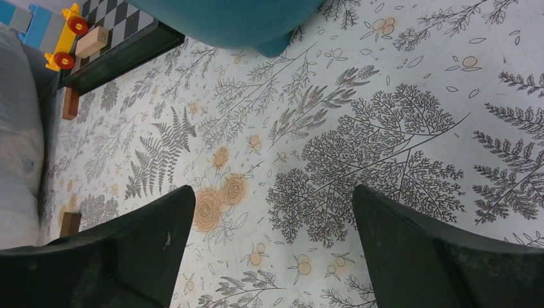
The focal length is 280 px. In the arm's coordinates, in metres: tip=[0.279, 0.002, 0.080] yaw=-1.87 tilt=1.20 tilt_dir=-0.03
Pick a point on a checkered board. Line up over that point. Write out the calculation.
Checkered board: pixel (112, 14)
Where the gripper would land: (331, 200)
Offset right in the picture: about -0.320 m
Offset up in the picture: about 0.296 m
Picture right, in the arm's axes = (cos(yaw), sin(yaw)) = (cos(-1.87), sin(-1.87)) = (-0.295, -0.956)
Picture up, in the arm's axes = (-sin(yaw), cos(yaw)) = (0.956, -0.295)
Move = offset right * picture right + offset up * picture up = -0.320 * (-0.295, -0.956) + 0.296 * (0.956, -0.295) = (0.377, 0.219) m
Goal = tip + move = (0.279, 0.002) + (0.377, 0.219) = (0.656, 0.221) m
Length of the move = sqrt(0.377^2 + 0.219^2) = 0.436 m
Lined up to begin with (within 0.02 m)? 0.436 >= 0.02, so no
